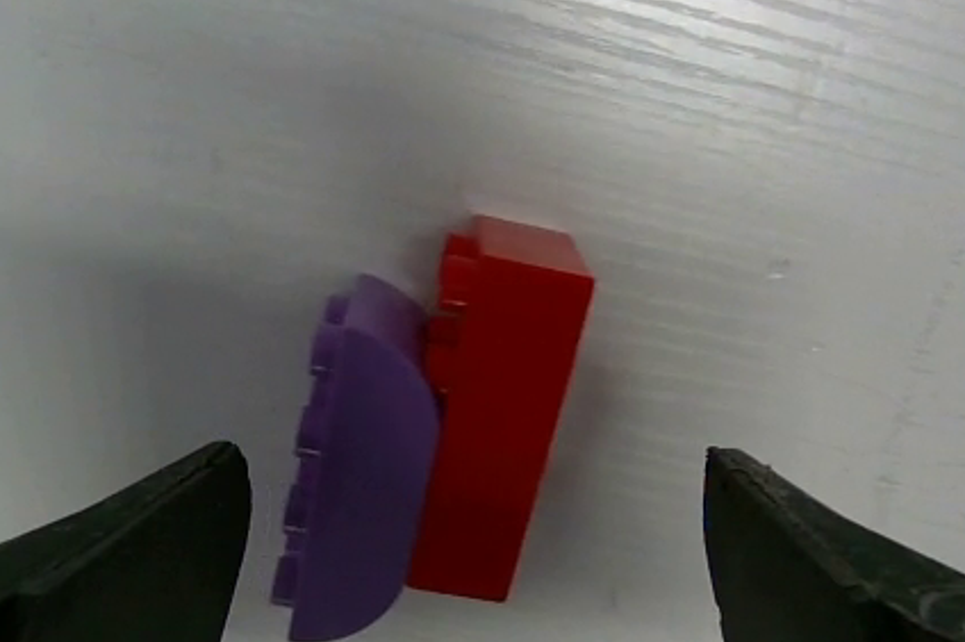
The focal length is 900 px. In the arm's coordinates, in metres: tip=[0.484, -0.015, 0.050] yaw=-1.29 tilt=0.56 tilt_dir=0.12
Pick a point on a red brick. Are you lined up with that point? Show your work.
Red brick: at (501, 408)
Going straight down, the gripper lands at: (470, 456)
Offset right in the picture ≈ 0.005 m
Offset up in the picture ≈ 0.009 m
Picture right, in the arm's axes = (cos(yaw), sin(yaw)) = (cos(-1.29), sin(-1.29)) = (0.277, -0.961)
Picture up, in the arm's axes = (-sin(yaw), cos(yaw)) = (0.961, 0.277)
Move = offset right · picture right + offset up · picture up = 0.005 · (0.277, -0.961) + 0.009 · (0.961, 0.277) = (0.010, -0.002) m
Target = tip + move = (0.484, -0.015) + (0.010, -0.002) = (0.494, -0.017) m
Length of the move = √(0.010² + (-0.002)²) = 0.010 m
Lined up (within 0.02 m)? 0.010 < 0.02, so yes
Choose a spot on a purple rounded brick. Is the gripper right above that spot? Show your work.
Purple rounded brick: at (356, 467)
Going straight down, the gripper lands at: (470, 456)
Offset right in the picture ≈ -0.020 m
Offset up in the picture ≈ -0.001 m
Picture right, in the arm's axes = (cos(yaw), sin(yaw)) = (cos(-1.29), sin(-1.29)) = (0.277, -0.961)
Picture up, in the arm's axes = (-sin(yaw), cos(yaw)) = (0.961, 0.277)
Move = offset right · picture right + offset up · picture up = -0.020 · (0.277, -0.961) + (-0.001) · (0.961, 0.277) = (-0.007, 0.019) m
Target = tip + move = (0.484, -0.015) + (-0.007, 0.019) = (0.477, 0.004) m
Length of the move = √((-0.007)² + 0.019²) = 0.02025 m
Lined up (within 0.02 m)? 0.02025 ≥ 0.02, so no
